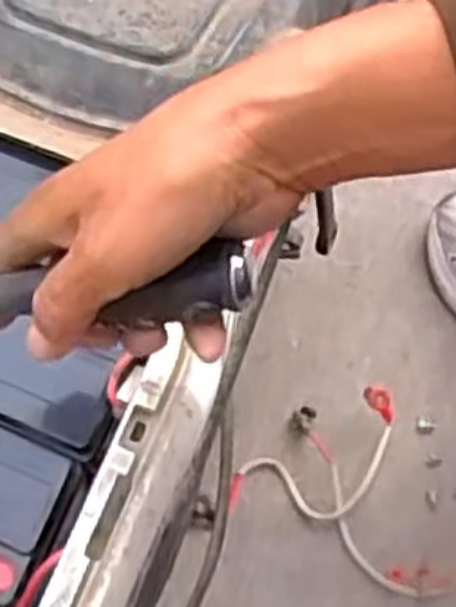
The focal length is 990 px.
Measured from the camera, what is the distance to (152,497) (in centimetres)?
48.2

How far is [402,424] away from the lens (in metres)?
0.820

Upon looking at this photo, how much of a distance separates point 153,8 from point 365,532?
43.4 centimetres

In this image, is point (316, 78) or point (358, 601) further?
point (358, 601)

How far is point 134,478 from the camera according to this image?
0.479 meters

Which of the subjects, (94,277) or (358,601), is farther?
(358,601)

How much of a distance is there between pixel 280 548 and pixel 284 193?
49.4 cm

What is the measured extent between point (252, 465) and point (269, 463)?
0.014 metres

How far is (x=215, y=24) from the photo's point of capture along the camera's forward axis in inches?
20.92

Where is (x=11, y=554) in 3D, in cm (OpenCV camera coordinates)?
(-10.1, 11.5, 47.5)

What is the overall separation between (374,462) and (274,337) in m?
0.126

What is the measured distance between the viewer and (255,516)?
0.784 meters

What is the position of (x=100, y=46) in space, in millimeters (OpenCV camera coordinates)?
(-69, -139, 520)

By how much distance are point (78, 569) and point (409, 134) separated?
0.817ft

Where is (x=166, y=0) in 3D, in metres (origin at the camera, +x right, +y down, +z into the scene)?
(-0.033, -0.167, 0.530)

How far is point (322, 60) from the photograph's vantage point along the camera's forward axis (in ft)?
1.021

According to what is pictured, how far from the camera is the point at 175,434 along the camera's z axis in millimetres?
492

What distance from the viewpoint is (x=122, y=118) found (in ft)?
1.722

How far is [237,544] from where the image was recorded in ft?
2.552

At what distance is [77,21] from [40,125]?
61 mm
